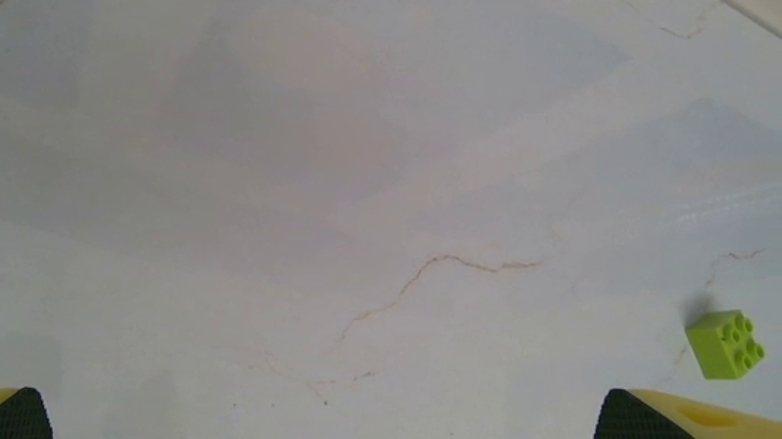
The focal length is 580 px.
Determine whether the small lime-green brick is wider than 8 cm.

No.

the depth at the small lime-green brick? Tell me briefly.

33.6 cm or so.

